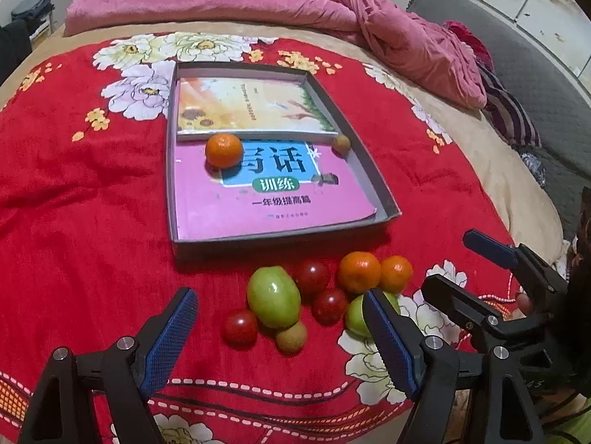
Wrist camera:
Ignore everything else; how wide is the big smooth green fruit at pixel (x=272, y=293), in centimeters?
I'd estimate 4.1 centimeters.

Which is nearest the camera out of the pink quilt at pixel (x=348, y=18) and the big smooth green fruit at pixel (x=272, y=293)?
The big smooth green fruit, it seems.

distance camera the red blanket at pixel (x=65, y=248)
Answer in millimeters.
About 164 millimeters from the camera.

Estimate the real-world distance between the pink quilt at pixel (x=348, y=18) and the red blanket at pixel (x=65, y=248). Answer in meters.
roughly 0.927 meters

